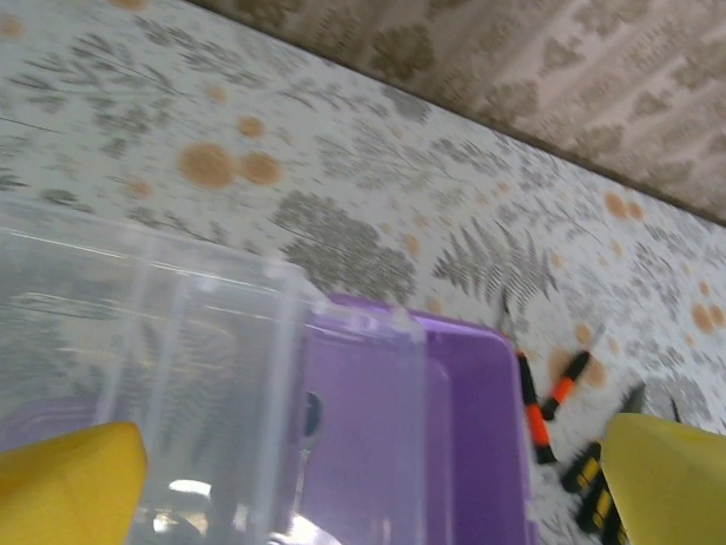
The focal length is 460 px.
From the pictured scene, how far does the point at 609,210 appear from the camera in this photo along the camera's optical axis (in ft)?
1.877

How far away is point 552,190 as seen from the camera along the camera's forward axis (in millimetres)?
531

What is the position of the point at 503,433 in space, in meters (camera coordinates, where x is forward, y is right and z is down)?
(0.297, 0.092, 0.105)

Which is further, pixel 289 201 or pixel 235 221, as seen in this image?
pixel 289 201

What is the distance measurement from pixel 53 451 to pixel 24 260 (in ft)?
0.793

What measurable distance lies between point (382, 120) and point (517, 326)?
0.770 ft

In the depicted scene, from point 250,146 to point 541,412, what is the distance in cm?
33.1

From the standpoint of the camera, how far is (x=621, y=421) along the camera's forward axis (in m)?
0.087

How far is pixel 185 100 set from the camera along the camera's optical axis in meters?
0.355

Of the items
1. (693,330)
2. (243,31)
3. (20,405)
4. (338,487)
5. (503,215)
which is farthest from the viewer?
(693,330)

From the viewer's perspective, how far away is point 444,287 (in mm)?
405

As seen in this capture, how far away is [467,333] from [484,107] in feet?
1.060

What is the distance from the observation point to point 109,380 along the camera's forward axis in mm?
265

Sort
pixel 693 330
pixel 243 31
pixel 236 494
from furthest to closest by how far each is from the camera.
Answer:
pixel 693 330 → pixel 243 31 → pixel 236 494

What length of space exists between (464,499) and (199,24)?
1.410 ft

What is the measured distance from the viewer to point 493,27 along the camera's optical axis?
1.423 ft

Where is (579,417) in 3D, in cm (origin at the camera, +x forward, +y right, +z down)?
(42.2, 20.1, 13.4)

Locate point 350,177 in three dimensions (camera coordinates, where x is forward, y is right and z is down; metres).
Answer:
(0.402, -0.011, -0.083)

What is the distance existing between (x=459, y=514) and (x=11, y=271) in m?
0.322

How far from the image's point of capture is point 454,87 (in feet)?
1.637

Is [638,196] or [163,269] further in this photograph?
[638,196]

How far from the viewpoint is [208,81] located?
37.1cm
